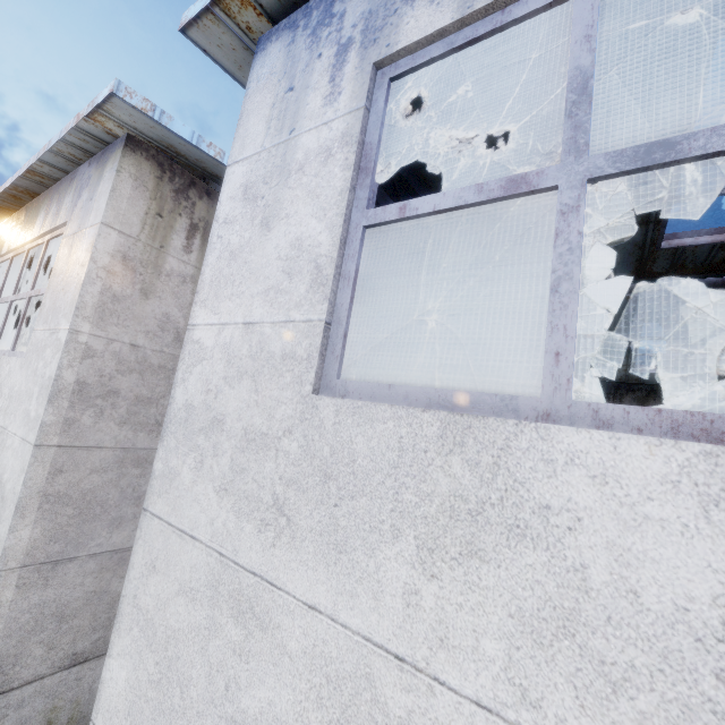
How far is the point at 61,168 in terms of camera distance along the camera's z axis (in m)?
5.79

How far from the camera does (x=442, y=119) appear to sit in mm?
3959

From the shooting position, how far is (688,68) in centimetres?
311

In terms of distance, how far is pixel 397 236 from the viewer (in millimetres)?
4961

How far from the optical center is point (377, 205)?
14.0ft

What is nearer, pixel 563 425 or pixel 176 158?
pixel 563 425

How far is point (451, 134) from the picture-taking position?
416cm

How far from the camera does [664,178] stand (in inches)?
179

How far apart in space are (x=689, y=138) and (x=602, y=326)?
1089 centimetres

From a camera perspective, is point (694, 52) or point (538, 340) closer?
point (694, 52)

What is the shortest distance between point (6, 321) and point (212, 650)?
7522 mm

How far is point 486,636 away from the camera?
1.25 metres

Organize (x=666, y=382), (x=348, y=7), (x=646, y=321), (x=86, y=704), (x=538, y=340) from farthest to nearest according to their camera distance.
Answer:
(x=666, y=382) > (x=538, y=340) > (x=646, y=321) > (x=86, y=704) > (x=348, y=7)

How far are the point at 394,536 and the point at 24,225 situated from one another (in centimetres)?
924

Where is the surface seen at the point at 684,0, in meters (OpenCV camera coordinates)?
(2.32, -2.60, 2.61)

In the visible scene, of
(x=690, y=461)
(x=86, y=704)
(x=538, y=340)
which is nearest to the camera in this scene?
(x=690, y=461)

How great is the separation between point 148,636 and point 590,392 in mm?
16799

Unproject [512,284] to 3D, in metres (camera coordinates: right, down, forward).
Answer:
(3.81, -1.97, 9.20)

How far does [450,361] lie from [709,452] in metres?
5.74

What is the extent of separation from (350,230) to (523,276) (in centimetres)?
758

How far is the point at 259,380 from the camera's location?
86.6 inches

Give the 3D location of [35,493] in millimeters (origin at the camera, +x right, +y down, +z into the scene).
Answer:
(-3712, 1486, 4117)

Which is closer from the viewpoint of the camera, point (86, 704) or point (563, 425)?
point (563, 425)
